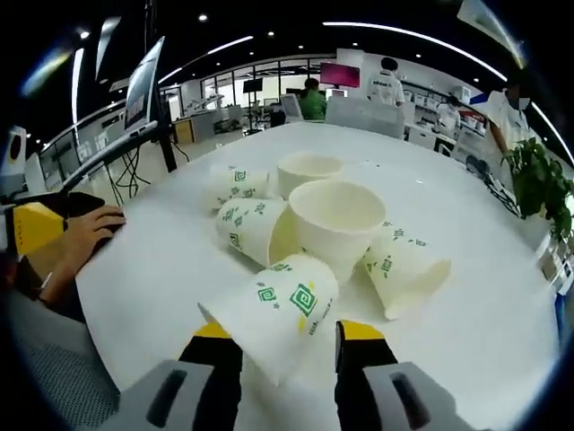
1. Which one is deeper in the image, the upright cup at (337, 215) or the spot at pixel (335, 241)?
upright cup at (337, 215)
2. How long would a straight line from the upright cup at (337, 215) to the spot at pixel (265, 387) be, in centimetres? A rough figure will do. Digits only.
15
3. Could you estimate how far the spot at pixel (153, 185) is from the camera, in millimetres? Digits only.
394
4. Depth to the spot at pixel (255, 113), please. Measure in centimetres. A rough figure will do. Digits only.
367
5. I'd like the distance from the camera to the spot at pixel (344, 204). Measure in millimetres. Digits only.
156
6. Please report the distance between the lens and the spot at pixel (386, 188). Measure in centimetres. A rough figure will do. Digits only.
33
